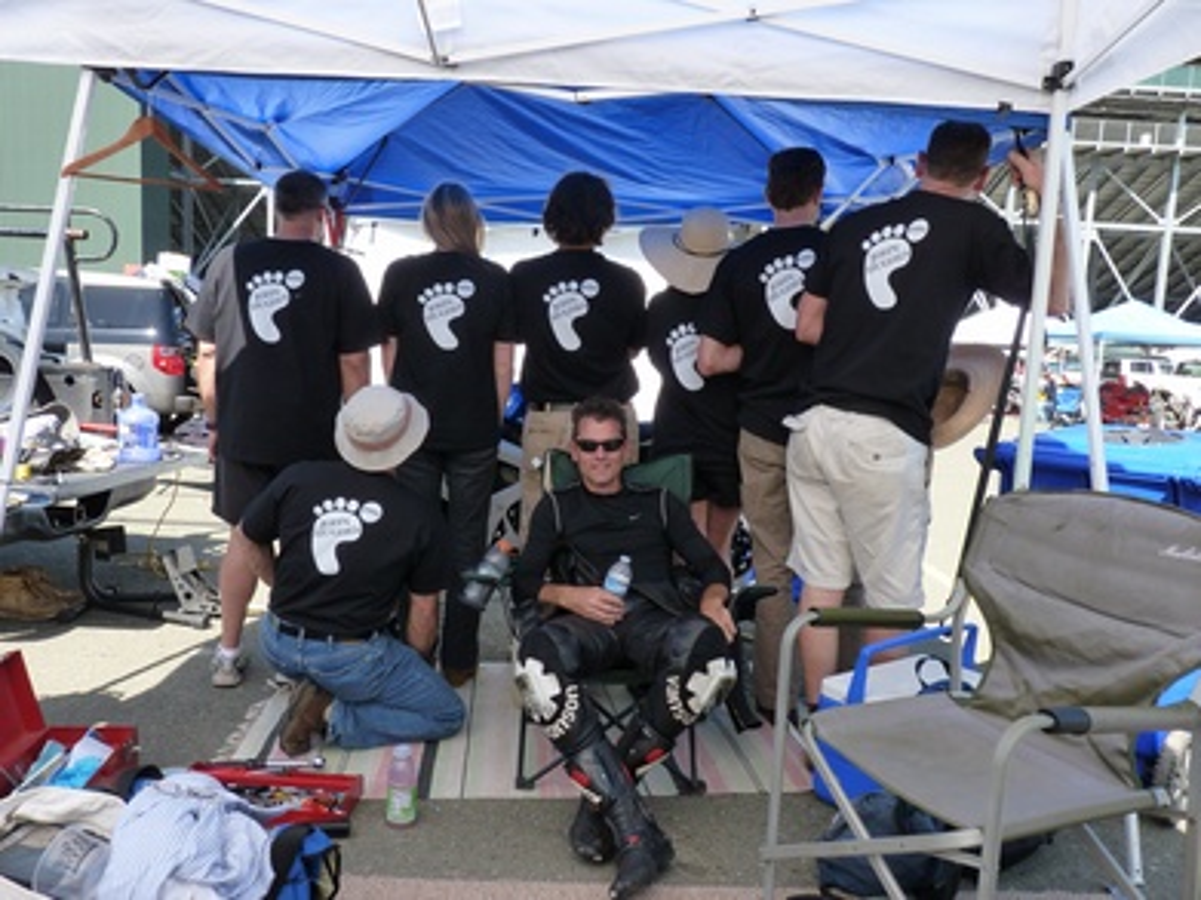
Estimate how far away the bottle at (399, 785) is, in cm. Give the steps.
Edges: (404, 744), (400, 826)
Actual span ≈ 20.0 cm
Apparent span = √((404 − 400)² + (826 − 744)²) = 82 px
Focal length ≈ 940 px
Depth = focal length × actual span ÷ apparent span = 940 × 20.0 ÷ 82 = 229.3 cm
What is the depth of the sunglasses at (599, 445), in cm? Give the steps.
Edges: (575, 446), (625, 444)
Actual span ≈ 14.6 cm
Apparent span = √((625 − 575)² + (446 − 444)²) = 50 px
Depth = focal length × actual span ÷ apparent span = 940 × 14.6 ÷ 50 = 274.5 cm
